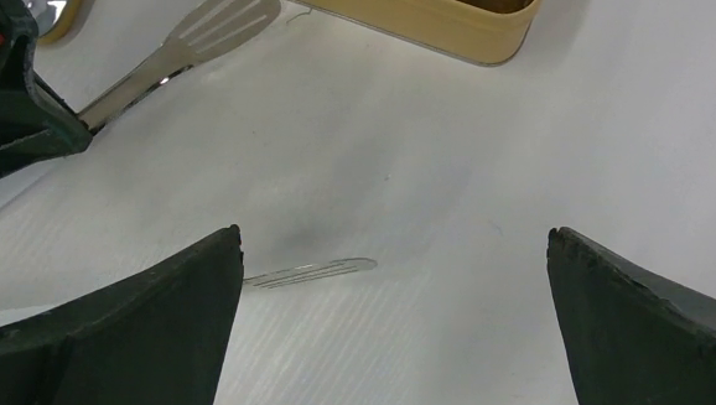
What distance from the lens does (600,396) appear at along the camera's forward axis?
0.358 ft

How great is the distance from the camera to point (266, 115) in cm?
29.7

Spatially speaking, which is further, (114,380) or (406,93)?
(406,93)

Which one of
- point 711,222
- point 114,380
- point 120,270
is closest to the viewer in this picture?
point 114,380

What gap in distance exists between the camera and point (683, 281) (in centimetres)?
26.2

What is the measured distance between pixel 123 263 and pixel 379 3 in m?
0.191

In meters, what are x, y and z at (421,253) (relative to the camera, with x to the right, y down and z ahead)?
(0.034, 0.026, 0.278)

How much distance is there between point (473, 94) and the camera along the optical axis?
0.935ft

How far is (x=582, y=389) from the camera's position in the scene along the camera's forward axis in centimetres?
11.9

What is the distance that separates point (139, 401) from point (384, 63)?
0.766ft

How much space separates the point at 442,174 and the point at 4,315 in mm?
241

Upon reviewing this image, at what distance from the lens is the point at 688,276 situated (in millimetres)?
262

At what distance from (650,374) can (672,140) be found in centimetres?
22.7

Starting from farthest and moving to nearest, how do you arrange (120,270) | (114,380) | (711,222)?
(120,270)
(711,222)
(114,380)

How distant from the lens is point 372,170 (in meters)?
0.286

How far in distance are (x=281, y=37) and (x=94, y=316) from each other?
0.239 m

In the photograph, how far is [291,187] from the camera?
11.42 inches

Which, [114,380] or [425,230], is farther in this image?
[425,230]

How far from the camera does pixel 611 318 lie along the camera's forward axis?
4.02 inches

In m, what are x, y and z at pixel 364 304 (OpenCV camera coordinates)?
(0.004, 0.052, 0.279)

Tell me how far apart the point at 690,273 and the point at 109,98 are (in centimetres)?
32.6

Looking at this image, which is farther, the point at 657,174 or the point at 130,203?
the point at 130,203

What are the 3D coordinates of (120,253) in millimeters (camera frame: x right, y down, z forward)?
(-126, 27, 297)
